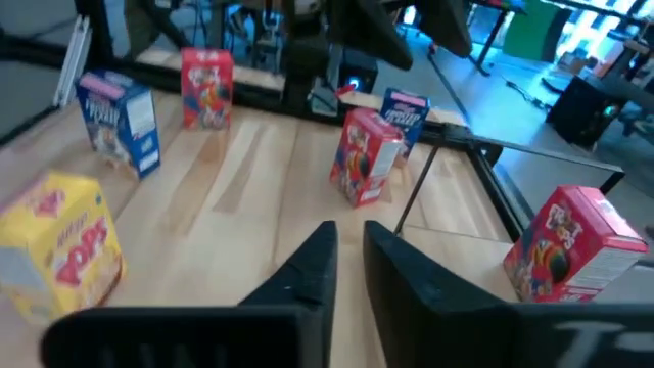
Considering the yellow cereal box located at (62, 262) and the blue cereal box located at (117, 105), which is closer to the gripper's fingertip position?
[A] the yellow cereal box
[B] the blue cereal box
A
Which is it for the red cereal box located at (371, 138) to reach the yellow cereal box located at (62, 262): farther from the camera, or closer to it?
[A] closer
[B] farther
A
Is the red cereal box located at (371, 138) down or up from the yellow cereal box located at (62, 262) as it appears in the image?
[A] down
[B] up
B
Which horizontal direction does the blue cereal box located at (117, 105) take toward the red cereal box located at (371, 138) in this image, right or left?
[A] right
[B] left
A
